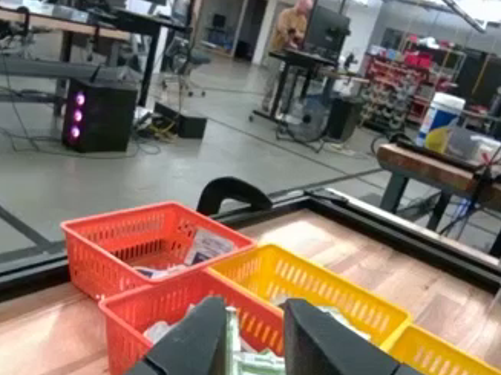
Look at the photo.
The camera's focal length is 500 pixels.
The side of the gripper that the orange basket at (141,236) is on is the left.
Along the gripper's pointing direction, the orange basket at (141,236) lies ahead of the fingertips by 37.9 centimeters.
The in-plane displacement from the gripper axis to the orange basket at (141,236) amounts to 8.3 centimeters left and 11.0 centimeters down.
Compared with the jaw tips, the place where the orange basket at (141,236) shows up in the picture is higher.
